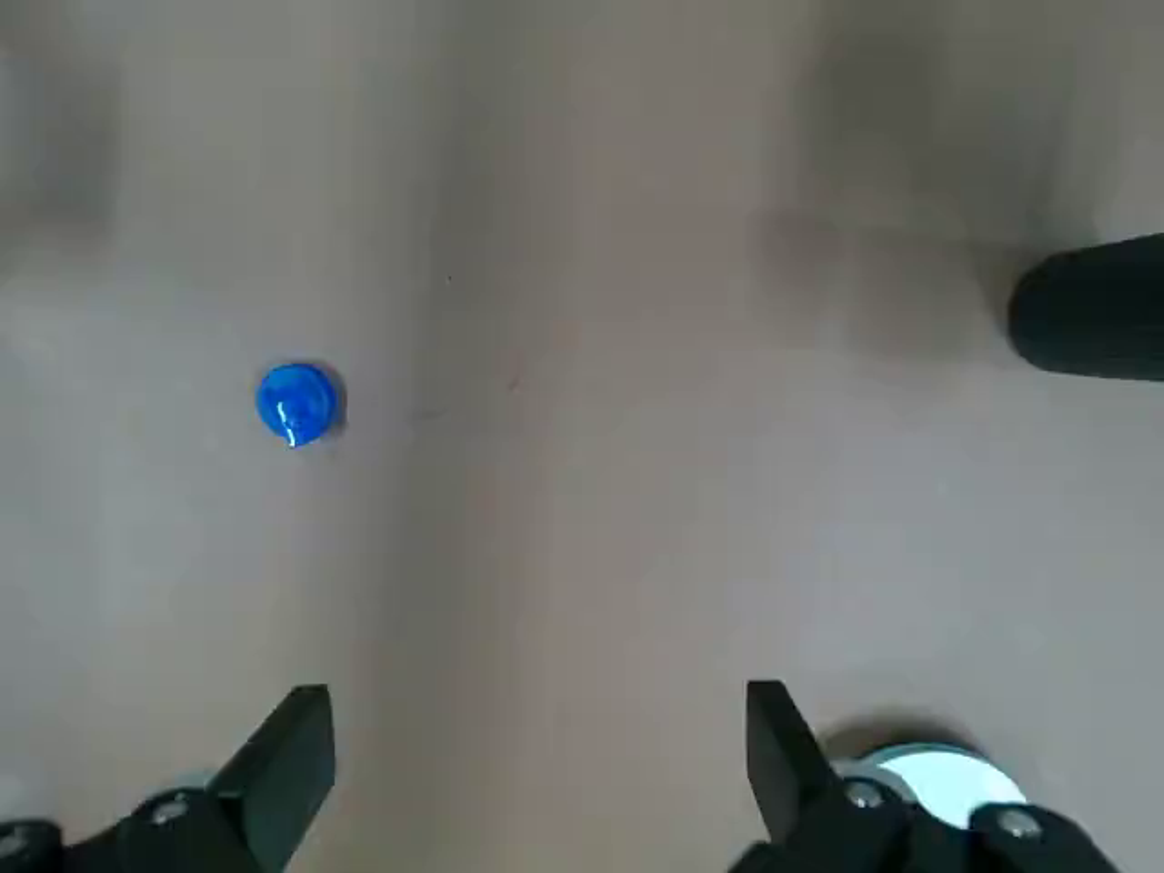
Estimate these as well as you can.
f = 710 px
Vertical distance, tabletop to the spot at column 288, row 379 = 3.0 cm
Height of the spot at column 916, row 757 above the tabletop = 2.4 cm
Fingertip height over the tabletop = 42.6 cm
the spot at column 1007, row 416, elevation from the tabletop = 0.0 cm
